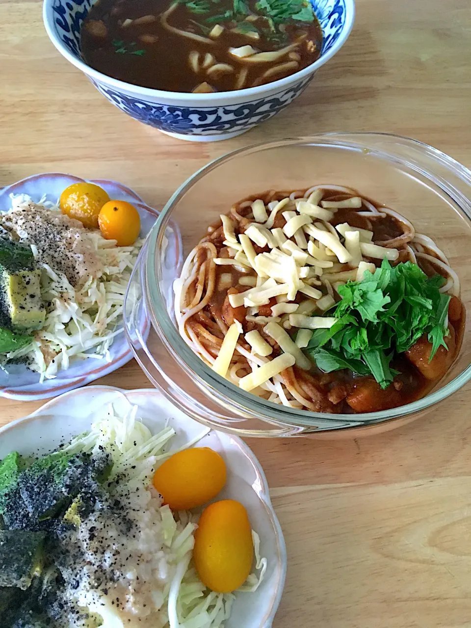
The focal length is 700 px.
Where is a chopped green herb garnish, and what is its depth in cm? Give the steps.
Position in the image: (381, 321)
Endpoints: (316, 363), (443, 282)
Size in the image = √((443 − 316)² + (363 − 282)²) = 151 px
Actual size ≈ 7.0 cm
Depth = focal length × actual size / size in the image = 700 × 7.0 / 151 = 32.5 cm
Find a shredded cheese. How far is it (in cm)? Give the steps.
Position in the image: (266, 372)
Endpoints: (240, 387), (293, 356)
Size in the image = √((293 − 240)² + (387 − 356)²) = 61 px
Actual size ≈ 2.9 cm
Depth = focal length × actual size / size in the image = 700 × 2.9 / 61 = 33.3 cm
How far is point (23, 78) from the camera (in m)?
0.465
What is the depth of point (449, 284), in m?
0.370
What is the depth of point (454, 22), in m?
0.499
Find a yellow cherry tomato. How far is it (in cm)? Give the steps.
Position in the image: (223, 546)
Endpoints: (222, 592), (226, 499)
Size in the image = √((226 − 222)² + (592 − 499)²) = 93 px
Actual size ≈ 4.1 cm
Depth = focal length × actual size / size in the image = 700 × 4.1 / 93 = 30.9 cm
